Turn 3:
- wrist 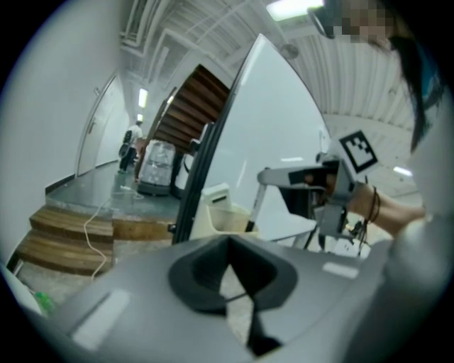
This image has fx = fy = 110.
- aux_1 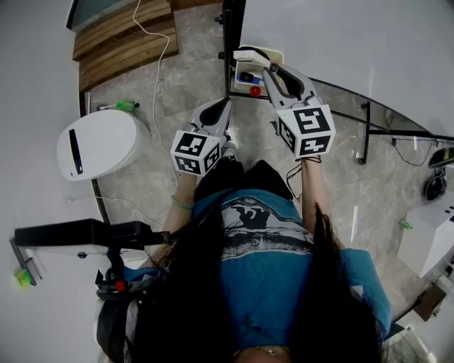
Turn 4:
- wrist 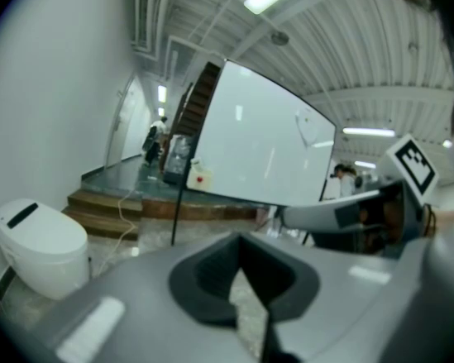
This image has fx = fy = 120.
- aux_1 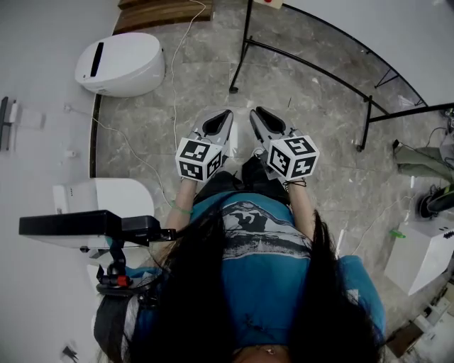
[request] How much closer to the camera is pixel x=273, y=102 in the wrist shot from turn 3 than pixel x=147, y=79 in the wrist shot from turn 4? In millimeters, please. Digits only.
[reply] 2178
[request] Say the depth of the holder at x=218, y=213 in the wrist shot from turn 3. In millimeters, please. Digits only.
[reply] 216
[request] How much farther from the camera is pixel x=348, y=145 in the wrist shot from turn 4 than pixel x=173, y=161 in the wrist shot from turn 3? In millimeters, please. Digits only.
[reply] 842
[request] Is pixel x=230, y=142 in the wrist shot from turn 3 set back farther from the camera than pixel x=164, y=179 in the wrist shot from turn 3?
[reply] no
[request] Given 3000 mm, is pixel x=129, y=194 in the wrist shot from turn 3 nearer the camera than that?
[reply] yes
